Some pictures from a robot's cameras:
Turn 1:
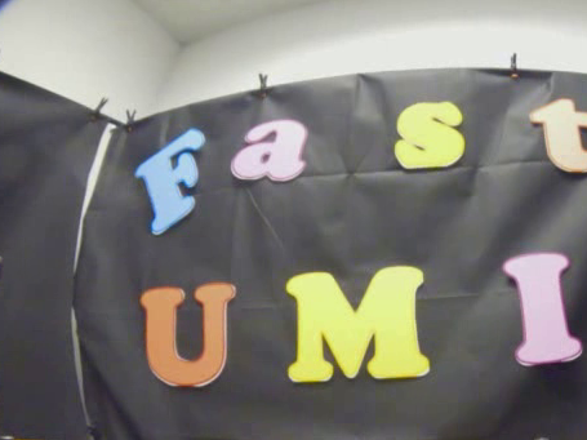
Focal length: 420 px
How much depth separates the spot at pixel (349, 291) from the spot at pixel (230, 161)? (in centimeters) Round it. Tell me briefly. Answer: Around 35 cm deeper.
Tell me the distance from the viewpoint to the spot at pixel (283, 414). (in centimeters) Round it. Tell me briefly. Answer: Roughly 96 cm from the viewpoint.
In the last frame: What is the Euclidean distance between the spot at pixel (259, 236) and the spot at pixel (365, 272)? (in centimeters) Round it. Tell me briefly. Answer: It's about 35 cm.
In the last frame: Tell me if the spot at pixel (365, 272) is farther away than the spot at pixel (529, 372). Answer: yes
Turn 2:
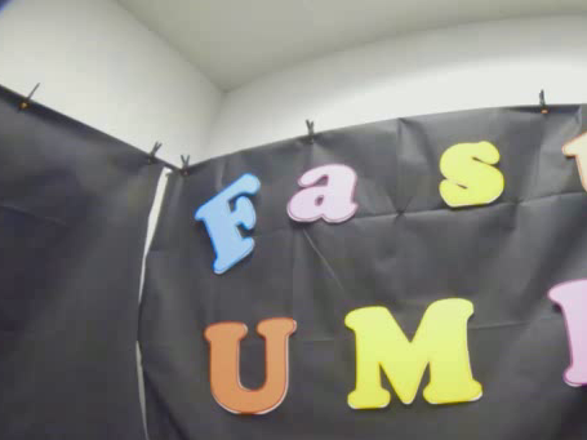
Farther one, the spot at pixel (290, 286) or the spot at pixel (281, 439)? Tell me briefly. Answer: The spot at pixel (290, 286) is the farther one.
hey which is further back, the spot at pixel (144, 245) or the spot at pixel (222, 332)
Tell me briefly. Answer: The spot at pixel (144, 245).
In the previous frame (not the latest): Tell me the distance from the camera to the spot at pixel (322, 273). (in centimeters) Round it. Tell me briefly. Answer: 110 cm from the camera.
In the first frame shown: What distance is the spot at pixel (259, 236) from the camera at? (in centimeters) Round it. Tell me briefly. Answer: 122 cm.
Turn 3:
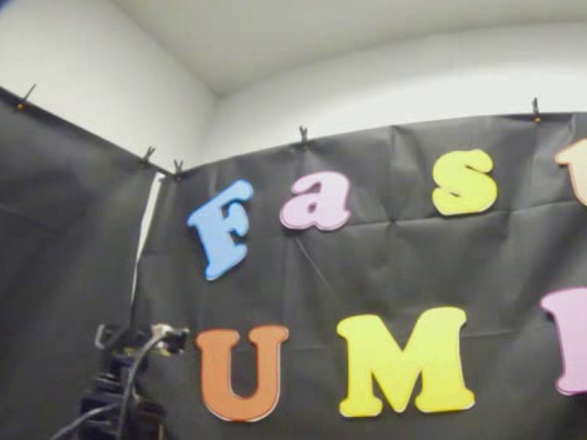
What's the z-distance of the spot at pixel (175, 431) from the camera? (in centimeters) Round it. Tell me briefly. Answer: That's 119 cm.
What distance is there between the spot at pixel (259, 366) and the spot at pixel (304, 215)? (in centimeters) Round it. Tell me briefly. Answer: Roughly 58 cm in a straight line.
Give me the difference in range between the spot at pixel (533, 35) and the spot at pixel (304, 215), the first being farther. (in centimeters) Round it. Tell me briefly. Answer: About 74 cm further away.
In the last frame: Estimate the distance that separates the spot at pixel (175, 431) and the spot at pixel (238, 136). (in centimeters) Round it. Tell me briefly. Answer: Somewhere around 213 cm.
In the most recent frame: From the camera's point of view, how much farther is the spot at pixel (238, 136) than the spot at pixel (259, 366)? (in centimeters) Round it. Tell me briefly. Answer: By about 166 cm.
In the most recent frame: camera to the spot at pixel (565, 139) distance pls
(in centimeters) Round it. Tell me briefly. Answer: The camera is 119 cm from the spot at pixel (565, 139).
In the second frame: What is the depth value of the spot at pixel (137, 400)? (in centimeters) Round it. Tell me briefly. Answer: The spot at pixel (137, 400) sits about 129 cm away.
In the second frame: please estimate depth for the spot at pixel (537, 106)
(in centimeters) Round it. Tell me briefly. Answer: It's 130 cm away.
